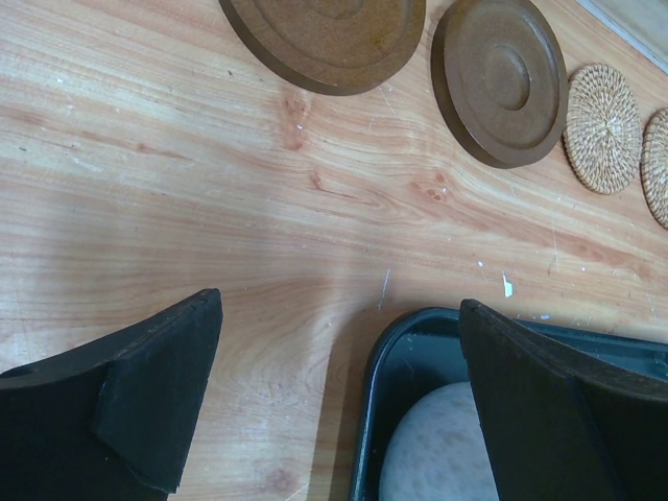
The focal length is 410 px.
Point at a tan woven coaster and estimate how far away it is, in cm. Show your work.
Position in the image: (603, 133)
Edge pixels: (602, 65), (602, 193)
Apparent size = 193 - 65 = 128 px
Real size ≈ 9.6 cm
Distance = focal length × real size / apparent size = 410 × 9.6 / 128 = 30.8 cm
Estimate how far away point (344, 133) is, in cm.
20.5
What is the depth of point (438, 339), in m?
0.229
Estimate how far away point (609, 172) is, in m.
0.301
